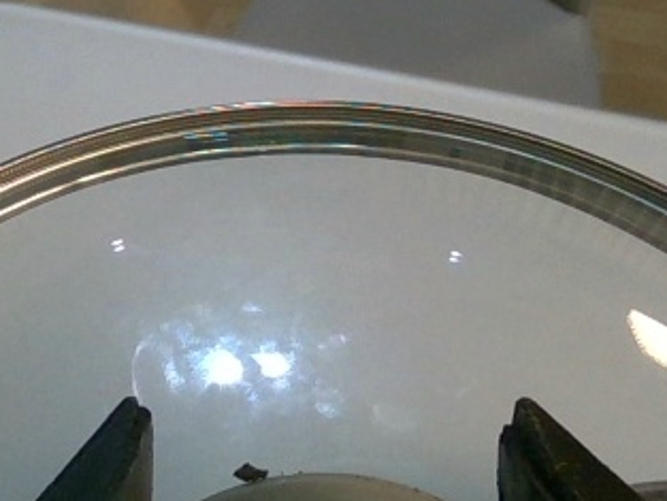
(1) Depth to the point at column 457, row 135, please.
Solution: 0.177 meters
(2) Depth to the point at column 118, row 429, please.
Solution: 0.088 meters
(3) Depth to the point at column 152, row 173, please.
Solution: 0.172 meters
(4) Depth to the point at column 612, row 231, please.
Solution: 0.175 meters
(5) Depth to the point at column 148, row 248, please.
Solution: 0.180 meters
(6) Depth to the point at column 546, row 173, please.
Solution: 0.176 meters
